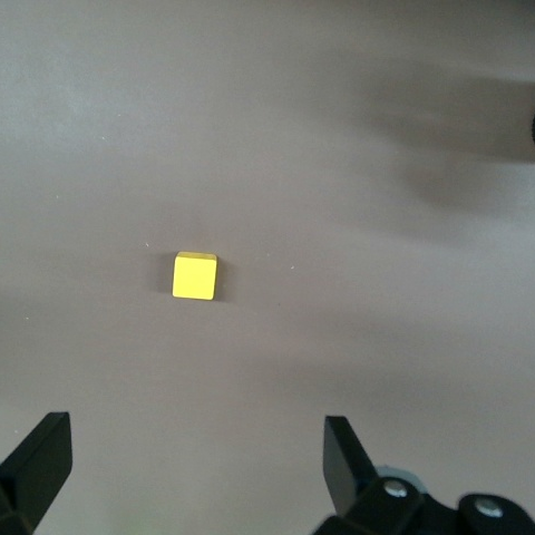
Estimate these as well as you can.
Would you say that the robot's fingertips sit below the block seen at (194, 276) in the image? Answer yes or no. yes
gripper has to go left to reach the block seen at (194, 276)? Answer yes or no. yes
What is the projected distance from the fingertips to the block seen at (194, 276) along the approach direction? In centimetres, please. 36.2 cm
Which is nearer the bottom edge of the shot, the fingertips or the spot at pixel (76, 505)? the spot at pixel (76, 505)
